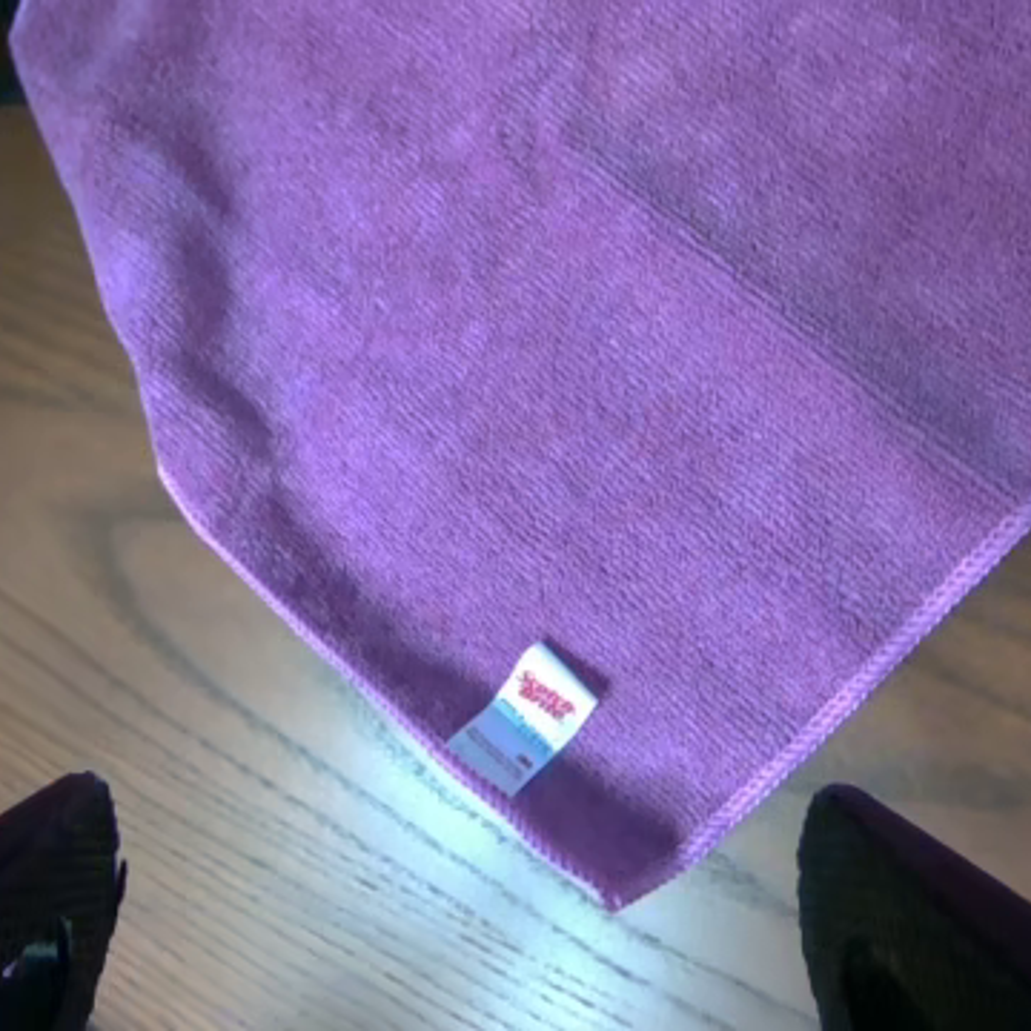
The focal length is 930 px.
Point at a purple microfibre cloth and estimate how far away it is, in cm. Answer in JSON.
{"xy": [654, 310], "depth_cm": 21.6}
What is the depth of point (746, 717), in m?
0.212
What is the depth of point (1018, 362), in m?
0.187
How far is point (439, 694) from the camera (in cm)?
23.6
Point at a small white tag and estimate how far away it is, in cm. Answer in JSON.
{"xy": [528, 725], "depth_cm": 23.3}
